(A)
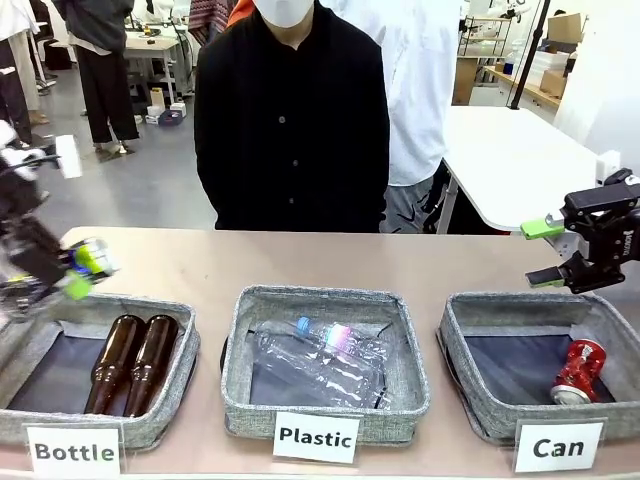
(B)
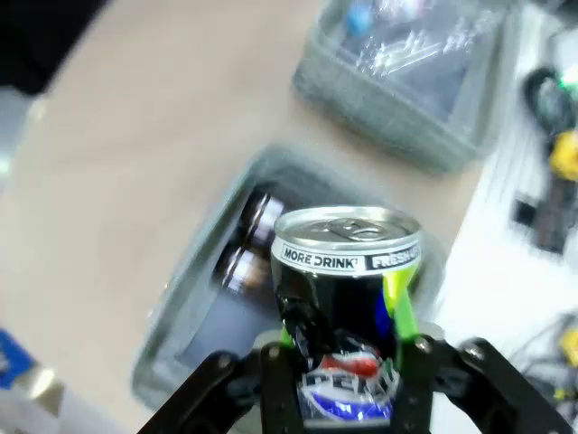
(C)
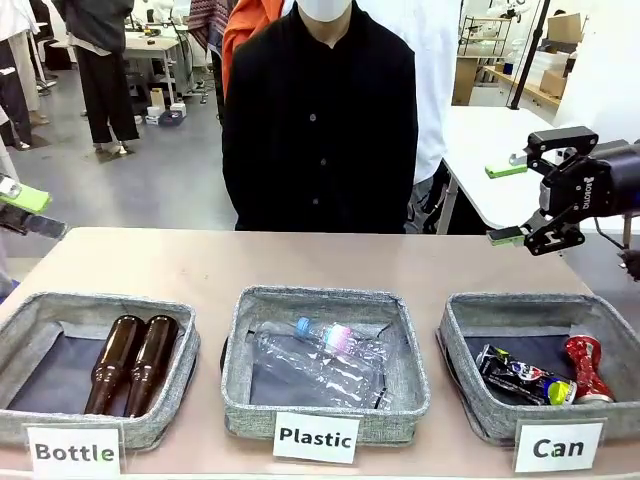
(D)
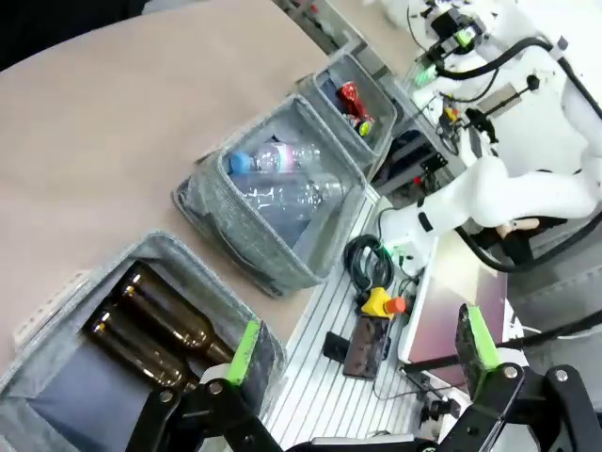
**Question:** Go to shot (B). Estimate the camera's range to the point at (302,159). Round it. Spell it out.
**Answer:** Thirty centimetres

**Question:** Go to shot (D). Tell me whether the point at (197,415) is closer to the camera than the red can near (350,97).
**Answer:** Yes

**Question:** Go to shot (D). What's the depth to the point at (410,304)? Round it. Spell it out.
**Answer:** Ninety-four centimetres

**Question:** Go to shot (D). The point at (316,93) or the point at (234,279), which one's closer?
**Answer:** The point at (234,279)

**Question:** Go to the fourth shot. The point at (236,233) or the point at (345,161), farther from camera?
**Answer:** The point at (345,161)

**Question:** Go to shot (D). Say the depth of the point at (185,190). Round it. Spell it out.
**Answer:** Forty-four centimetres

